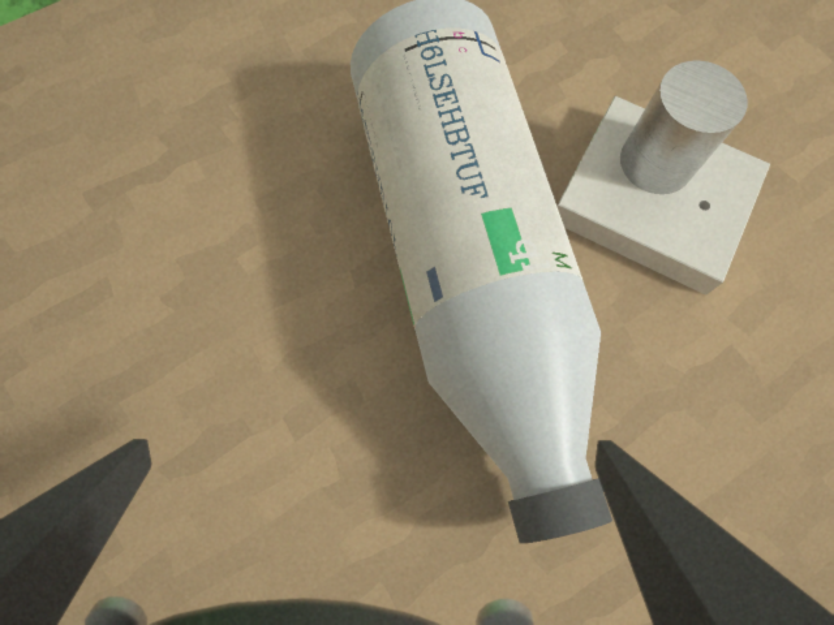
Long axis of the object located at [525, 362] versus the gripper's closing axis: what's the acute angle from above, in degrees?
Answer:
76
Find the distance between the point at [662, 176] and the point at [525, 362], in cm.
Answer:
11.0
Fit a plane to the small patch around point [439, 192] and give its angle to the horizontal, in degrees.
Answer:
27
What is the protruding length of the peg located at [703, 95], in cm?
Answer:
4.2
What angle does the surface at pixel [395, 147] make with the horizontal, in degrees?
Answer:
51
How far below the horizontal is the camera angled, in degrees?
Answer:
71
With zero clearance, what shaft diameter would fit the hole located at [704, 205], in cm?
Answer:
0.5
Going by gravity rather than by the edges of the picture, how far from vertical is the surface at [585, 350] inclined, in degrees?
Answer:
42
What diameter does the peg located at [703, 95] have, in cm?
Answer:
3.1
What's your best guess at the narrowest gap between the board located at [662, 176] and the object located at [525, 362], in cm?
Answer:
1.3
